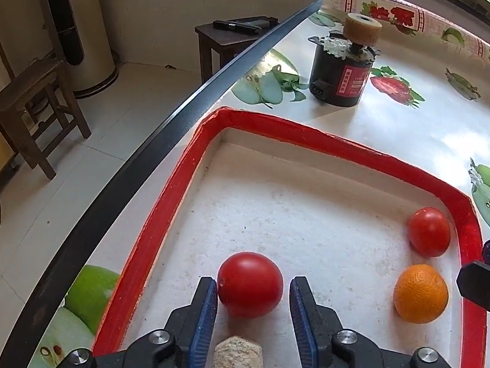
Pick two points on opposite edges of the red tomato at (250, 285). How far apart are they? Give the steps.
True size ≈ 3.2 cm
Edges: (244, 251), (256, 318)
Apparent size = √((256 - 244)² + (318 - 251)²) = 68 px
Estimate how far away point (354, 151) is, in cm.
17.2
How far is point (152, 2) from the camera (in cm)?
118.5
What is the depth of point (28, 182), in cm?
108.9
